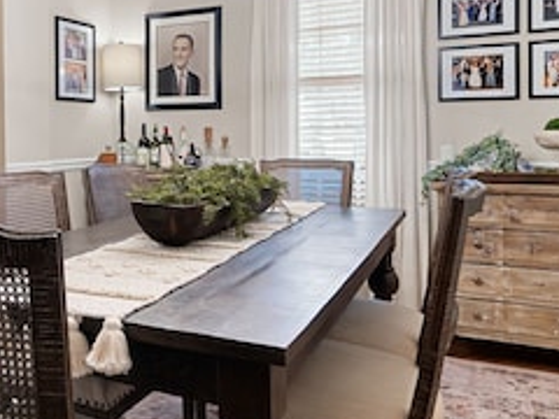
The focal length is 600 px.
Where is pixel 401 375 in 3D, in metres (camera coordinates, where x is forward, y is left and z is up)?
(1.75, -0.28, -0.41)

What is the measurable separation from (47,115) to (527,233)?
2.67 m

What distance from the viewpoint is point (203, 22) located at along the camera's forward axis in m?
4.12

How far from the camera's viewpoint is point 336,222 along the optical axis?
2.44 meters

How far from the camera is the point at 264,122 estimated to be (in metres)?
4.06

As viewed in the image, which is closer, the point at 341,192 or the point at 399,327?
the point at 399,327

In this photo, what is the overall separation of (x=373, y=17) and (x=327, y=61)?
1.30ft

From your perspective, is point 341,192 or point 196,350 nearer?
point 196,350

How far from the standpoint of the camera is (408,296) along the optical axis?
13.0 ft

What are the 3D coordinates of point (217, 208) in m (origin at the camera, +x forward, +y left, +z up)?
(1.89, 0.20, 0.01)

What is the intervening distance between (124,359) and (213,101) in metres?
3.22

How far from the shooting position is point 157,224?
1.78 m

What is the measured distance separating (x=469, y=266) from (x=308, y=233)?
147 cm

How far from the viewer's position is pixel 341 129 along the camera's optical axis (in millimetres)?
4024

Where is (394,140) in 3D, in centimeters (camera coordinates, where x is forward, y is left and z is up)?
(383, -63, 43)

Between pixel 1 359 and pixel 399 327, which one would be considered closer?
pixel 1 359

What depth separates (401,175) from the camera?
12.6 feet

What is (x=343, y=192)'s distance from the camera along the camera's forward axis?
9.83ft

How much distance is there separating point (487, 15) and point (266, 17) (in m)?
1.26

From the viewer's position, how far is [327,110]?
4.03 m

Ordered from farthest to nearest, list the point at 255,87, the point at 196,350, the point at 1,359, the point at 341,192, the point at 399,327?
1. the point at 255,87
2. the point at 341,192
3. the point at 399,327
4. the point at 196,350
5. the point at 1,359

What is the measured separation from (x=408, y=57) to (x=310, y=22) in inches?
26.2

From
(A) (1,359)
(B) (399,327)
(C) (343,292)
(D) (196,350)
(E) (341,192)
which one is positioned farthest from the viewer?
(E) (341,192)
